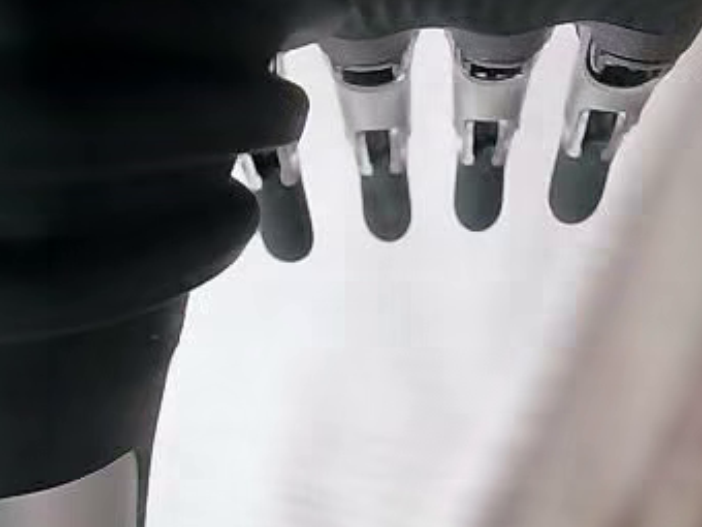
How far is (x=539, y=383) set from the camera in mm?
286

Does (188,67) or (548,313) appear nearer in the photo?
(188,67)

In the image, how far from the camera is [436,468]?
0.29 meters

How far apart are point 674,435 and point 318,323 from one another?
19.2 centimetres

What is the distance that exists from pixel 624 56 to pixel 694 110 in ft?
0.68

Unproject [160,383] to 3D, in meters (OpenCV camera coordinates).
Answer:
(-0.020, 0.013, 0.070)

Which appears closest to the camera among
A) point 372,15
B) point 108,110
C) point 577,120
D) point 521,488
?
point 108,110

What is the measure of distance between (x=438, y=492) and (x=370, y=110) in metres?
0.20

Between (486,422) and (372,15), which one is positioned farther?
(486,422)

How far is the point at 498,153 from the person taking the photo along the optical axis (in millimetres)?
161

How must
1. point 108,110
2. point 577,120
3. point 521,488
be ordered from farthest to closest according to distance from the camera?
point 521,488, point 577,120, point 108,110

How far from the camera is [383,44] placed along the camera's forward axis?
0.12 metres

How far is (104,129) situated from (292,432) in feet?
0.95

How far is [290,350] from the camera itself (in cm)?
34.7

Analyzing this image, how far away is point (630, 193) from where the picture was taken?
0.964 ft

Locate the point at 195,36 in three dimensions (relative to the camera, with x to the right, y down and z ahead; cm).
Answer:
(-1.2, -1.8, 5.8)

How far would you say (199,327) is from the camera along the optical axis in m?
0.39

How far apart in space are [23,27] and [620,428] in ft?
1.00

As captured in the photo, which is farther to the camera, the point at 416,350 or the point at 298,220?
the point at 416,350

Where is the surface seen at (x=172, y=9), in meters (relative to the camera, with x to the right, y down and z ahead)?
(-0.014, -0.019, 0.055)

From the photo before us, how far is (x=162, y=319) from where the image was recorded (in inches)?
2.60

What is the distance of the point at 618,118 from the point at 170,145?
0.11m

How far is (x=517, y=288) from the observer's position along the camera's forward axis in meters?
0.30
